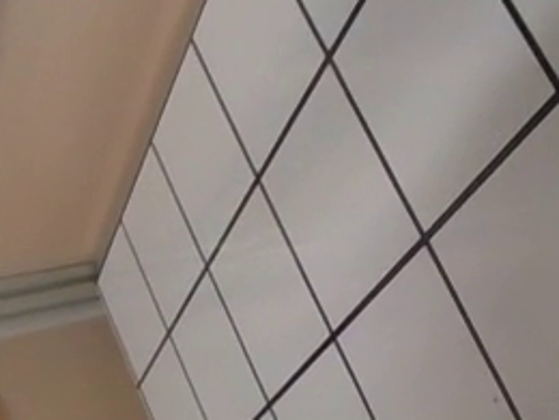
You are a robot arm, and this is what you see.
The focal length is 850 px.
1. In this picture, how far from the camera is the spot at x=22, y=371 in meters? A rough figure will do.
Somewhere near 0.77 meters.
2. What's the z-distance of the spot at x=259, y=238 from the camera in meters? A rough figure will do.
Looks like 0.50 meters.
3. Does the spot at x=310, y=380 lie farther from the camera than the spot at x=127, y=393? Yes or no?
No.
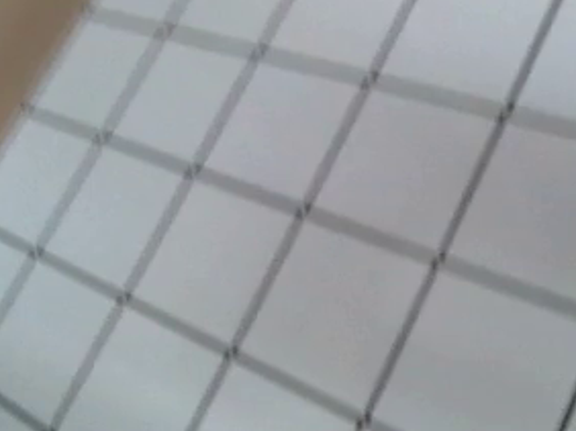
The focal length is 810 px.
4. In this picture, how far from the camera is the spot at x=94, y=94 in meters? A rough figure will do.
Somewhere near 0.66 meters.
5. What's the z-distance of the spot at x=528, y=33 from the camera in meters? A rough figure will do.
Looks like 0.50 meters.
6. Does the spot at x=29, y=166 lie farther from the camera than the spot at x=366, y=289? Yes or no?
Yes.
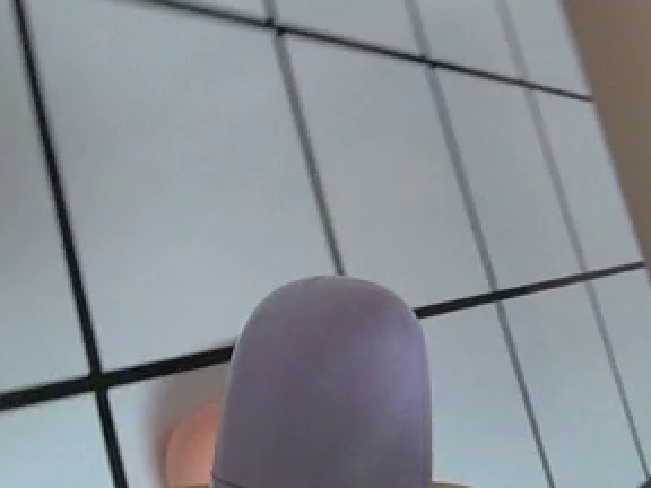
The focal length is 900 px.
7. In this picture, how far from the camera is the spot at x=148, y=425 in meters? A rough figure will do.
Somewhere near 0.20 meters.
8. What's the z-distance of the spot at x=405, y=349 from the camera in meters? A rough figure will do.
Looks like 0.08 meters.
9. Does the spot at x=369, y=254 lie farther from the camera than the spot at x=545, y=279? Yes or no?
No.
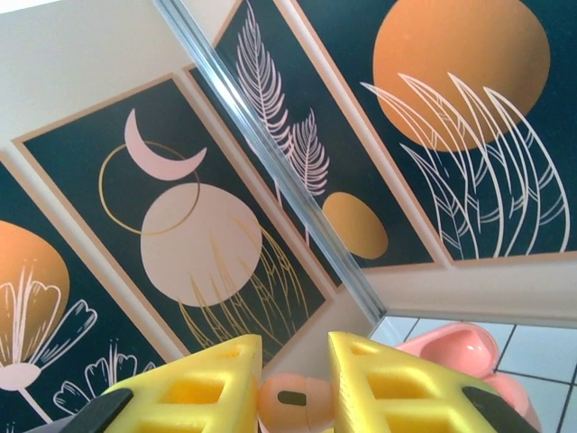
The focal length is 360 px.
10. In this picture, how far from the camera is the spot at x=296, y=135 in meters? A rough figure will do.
Somewhere near 0.76 meters.
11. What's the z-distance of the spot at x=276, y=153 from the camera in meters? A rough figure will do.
Looks like 0.83 meters.
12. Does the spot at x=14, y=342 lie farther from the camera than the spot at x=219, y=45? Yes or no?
No.
